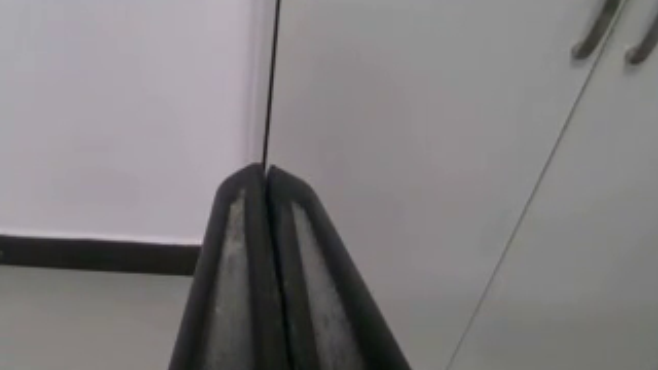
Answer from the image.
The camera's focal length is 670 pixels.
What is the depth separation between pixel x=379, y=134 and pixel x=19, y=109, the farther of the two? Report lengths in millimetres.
251 mm

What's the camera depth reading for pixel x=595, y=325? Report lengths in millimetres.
721 mm

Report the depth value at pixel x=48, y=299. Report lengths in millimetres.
912 mm

